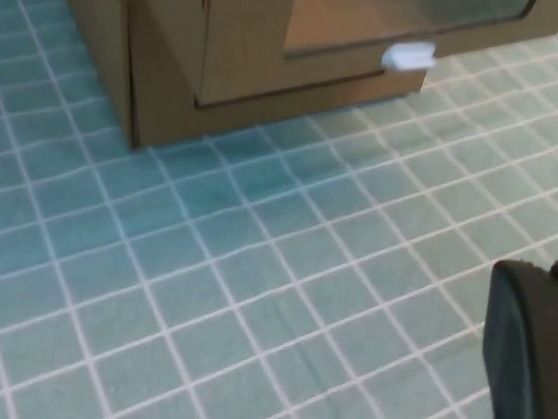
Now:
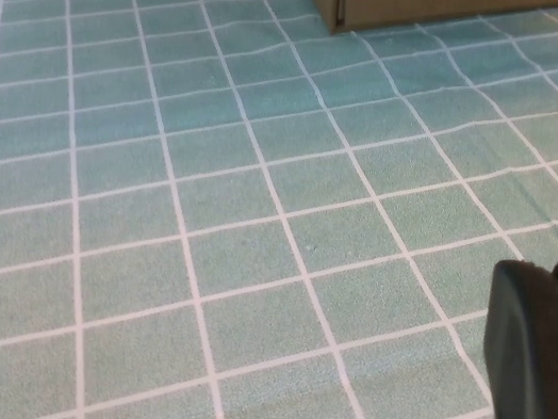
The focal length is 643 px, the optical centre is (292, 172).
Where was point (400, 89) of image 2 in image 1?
[189, 212]
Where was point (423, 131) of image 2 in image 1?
[206, 258]
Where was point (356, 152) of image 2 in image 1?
[150, 286]
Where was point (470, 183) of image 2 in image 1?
[239, 308]
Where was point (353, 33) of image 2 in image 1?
[149, 149]
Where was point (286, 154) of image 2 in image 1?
[92, 293]
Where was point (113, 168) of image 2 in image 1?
out of view
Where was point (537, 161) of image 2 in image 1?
[290, 281]
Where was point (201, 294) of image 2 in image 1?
out of view
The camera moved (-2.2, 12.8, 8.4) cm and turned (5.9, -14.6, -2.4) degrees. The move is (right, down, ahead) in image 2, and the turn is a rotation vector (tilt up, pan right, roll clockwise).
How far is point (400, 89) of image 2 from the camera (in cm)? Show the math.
Same point in image 1: (189, 212)
Lens distortion: small
With the camera's turn undone = (189, 212) rotated by (-5.9, 14.6, 2.4) degrees = (351, 278)
Shift in y = 278 - 89 = 189 px
Pixels from centre = 278 - 172 = 106 px
Depth = (focal length * move down - pixels from centre * move ahead) / shift = (643 * 12.8 - 106 * 8.4) / 189 = (8230.4 - 890.4) / 189 = 7340 / 189 = 38.8 cm
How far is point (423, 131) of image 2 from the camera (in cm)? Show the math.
Same point in image 1: (206, 258)
Lens distortion: small
With the camera's turn undone = (206, 258) rotated by (-5.9, 14.6, 2.4) degrees = (366, 326)
Shift in y = 326 - 131 = 195 px
Pixels from centre = 326 - 172 = 154 px
Depth = (focal length * move down - pixels from centre * move ahead) / shift = (643 * 12.8 - 154 * 8.4) / 195 = (8230.4 - 1293.6) / 195 = 6936.8 / 195 = 35.6 cm
